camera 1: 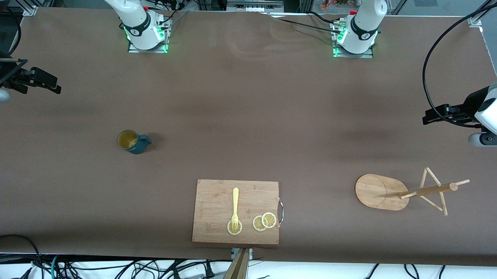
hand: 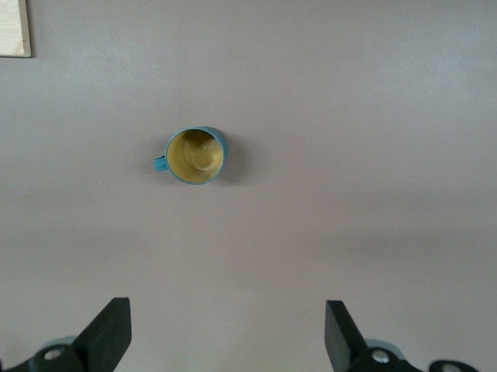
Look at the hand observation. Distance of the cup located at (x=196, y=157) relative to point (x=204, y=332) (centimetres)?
33.2
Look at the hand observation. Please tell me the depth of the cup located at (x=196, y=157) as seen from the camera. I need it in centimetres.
55.6
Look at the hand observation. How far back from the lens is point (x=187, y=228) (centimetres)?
58.3
